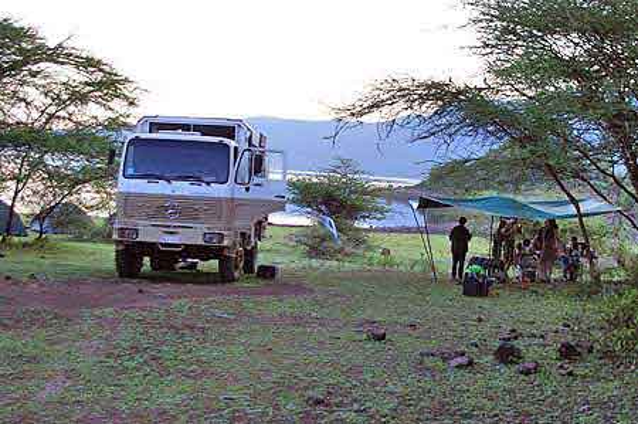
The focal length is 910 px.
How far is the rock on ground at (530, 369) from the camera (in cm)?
753.9
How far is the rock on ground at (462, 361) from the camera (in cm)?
780.9
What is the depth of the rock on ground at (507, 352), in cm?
809.4
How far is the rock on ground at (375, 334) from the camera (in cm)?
935.5
